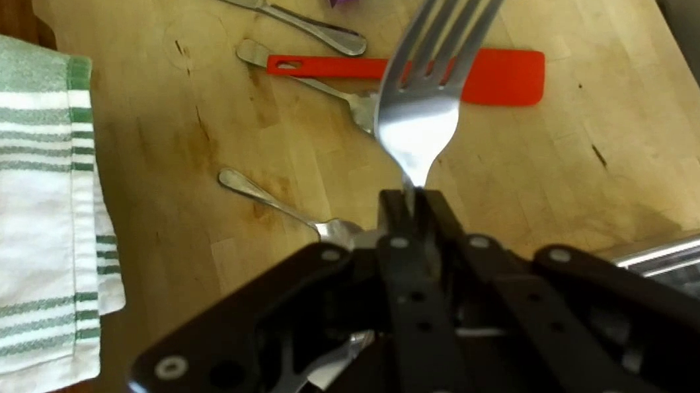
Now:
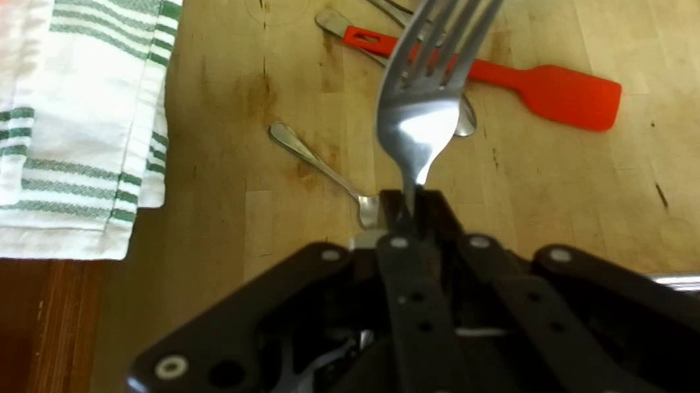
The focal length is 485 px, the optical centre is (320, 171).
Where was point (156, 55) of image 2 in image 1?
[80, 164]
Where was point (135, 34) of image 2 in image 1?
[53, 148]
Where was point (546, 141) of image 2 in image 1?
[482, 126]
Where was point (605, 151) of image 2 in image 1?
[540, 124]
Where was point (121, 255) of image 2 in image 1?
[95, 372]
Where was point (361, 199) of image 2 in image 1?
[319, 226]
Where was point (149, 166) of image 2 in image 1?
[102, 271]
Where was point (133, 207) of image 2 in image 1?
[95, 321]
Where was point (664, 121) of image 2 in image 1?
[590, 79]
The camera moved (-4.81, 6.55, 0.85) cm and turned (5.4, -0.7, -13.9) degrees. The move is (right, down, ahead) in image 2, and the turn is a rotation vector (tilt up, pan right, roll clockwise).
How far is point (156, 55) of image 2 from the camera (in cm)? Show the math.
Match in image 1: (80, 164)
Lens distortion: small
Corrected for the turn = (80, 164) rotated by (-5.4, 0.7, 13.9) degrees = (91, 153)
Shift in y = 153 - 55 = 98 px
Pixels from centre = 153 - 171 = -18 px
Depth = (focal length * move down - pixels from centre * move ahead) / shift = (485 * 6.55 - (-18) * 0.85) / 98 = (3176.75 - (-15.3)) / 98 = 3192.05 / 98 = 32.6 cm
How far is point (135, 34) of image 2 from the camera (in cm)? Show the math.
Match in image 1: (53, 148)
Lens distortion: small
Corrected for the turn = (53, 148) rotated by (-5.4, 0.7, 13.9) degrees = (70, 131)
Shift in y = 131 - 34 = 97 px
Pixels from centre = 131 - 171 = -40 px
Depth = (focal length * move down - pixels from centre * move ahead) / shift = (485 * 6.55 - (-40) * 0.85) / 97 = (3176.75 - (-34)) / 97 = 3210.75 / 97 = 33.1 cm
